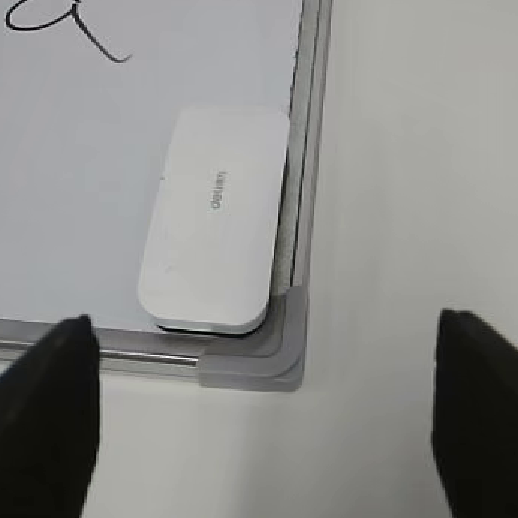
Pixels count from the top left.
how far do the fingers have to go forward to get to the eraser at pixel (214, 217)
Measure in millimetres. 227
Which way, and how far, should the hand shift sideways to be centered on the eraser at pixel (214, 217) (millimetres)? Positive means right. -20
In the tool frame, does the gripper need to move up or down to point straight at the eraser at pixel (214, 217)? down
